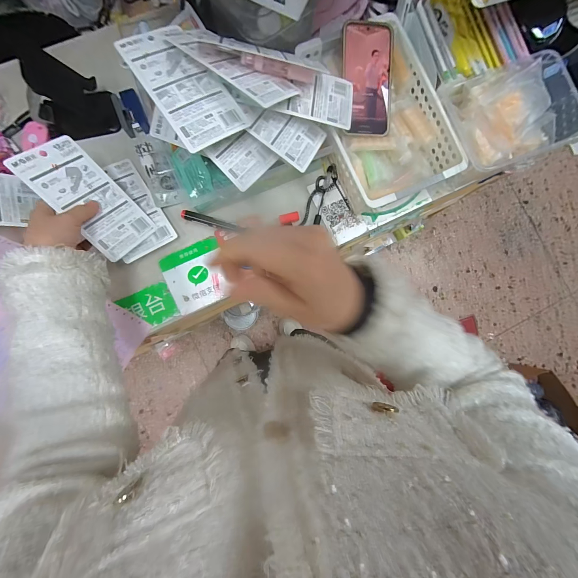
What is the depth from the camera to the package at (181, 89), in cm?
33.7
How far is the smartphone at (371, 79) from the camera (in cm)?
42.2
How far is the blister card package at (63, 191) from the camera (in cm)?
38.6
